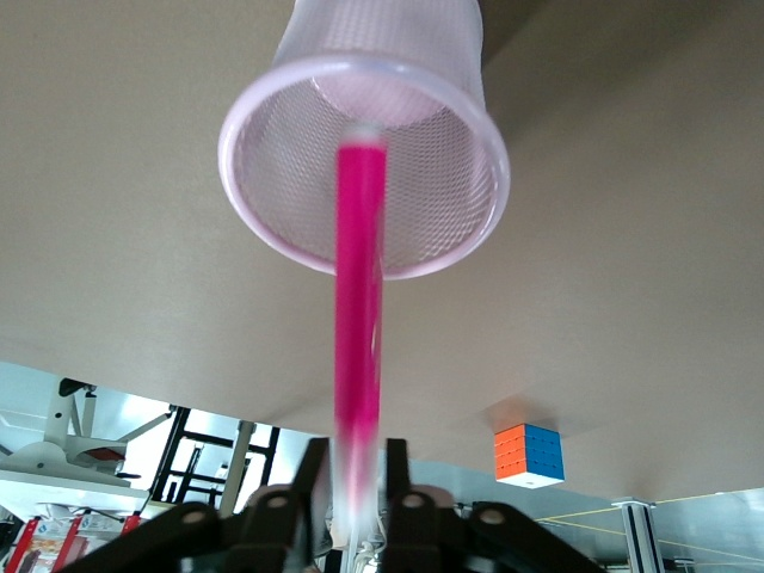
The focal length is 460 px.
Width-wise, the pink marker comes in at 13 mm.
The span of the pink marker along its longest direction is 129 mm.
The distance from the camera to the pink marker comes out to 128 mm.
The distance separating the pink marker @ (361,300) and the pale pink cup @ (442,226) is roughly 62 mm.
The distance from the camera to the pale pink cup comes out to 177 mm.
